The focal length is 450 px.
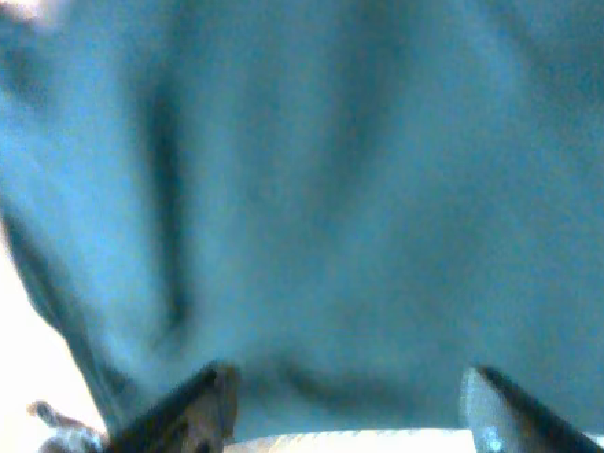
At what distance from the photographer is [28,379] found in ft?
2.119

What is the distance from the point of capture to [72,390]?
1.755 feet

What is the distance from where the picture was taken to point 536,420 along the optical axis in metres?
0.063

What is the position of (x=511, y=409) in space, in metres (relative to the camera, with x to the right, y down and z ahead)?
(0.034, 0.030, 0.068)

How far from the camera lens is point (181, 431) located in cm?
7.0

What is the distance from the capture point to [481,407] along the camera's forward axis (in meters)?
0.084

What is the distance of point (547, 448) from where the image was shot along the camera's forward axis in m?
0.057

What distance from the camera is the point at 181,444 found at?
70 millimetres

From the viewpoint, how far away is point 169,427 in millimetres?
66

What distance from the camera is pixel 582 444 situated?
0.057 meters

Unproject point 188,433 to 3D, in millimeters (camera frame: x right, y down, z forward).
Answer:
(-18, 33, 73)
